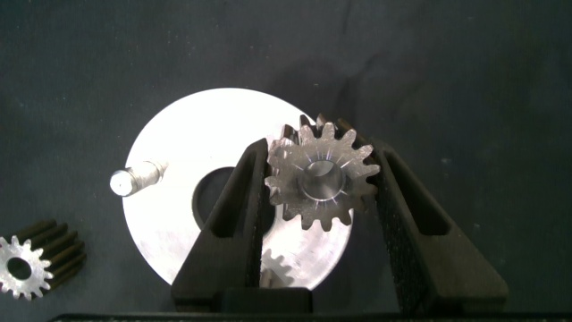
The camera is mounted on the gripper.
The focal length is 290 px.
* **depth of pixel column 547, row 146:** 16 cm.
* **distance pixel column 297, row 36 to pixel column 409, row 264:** 13 cm.
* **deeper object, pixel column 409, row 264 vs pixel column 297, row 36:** Pixel column 297, row 36.
